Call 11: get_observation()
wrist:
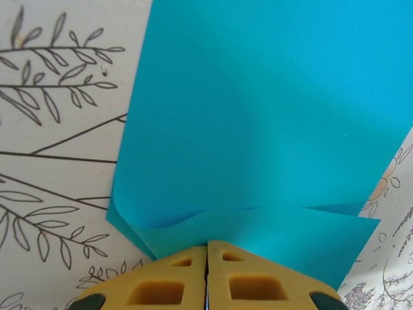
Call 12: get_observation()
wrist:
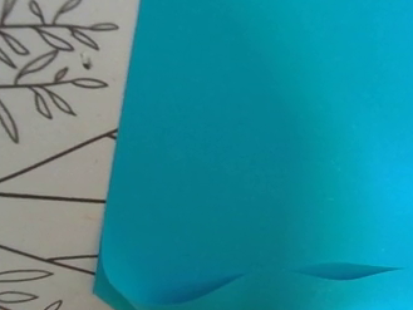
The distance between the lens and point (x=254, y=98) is 7 cm.
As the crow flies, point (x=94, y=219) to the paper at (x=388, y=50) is 5 cm.
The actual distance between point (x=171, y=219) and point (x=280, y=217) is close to 2 cm.
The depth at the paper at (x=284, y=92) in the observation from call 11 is 8 cm.
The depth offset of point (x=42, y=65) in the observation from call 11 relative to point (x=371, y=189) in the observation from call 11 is -7 cm.
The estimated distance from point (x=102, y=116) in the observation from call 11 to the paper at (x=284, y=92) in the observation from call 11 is 4 cm.
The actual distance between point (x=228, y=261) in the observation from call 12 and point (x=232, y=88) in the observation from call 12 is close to 3 cm.
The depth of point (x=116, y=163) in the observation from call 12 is 6 cm.
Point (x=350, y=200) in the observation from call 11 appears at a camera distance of 12 cm.
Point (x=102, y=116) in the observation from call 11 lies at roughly 6 cm from the camera.
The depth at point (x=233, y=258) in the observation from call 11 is 8 cm.
